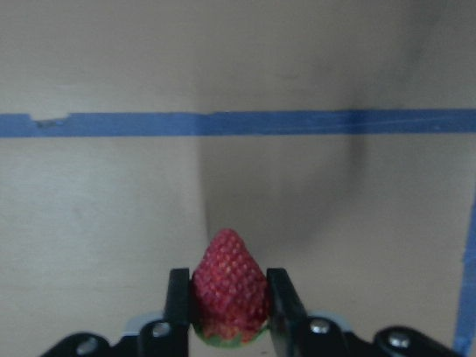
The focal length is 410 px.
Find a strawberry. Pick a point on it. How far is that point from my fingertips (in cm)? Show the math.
Where the fingertips would meet: at (228, 294), depth ≈ 16.0 cm
Strawberry: at (229, 286), depth ≈ 14.0 cm
Ahead = object depth - fingertip depth = 14.0 - 16.0 = -2.0 cm
Right of the fingertips ≈ -0.1 cm
Down from the fingertips ≈ -1.0 cm
Distance = sqrt(ahead^2 + right^2 + down^2) = sqrt((-2.0)^2 + (-0.1)^2 + (-1.0)^2) = 2.2 cm
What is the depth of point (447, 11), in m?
0.156
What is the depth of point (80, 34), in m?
0.160
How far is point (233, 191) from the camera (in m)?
0.173
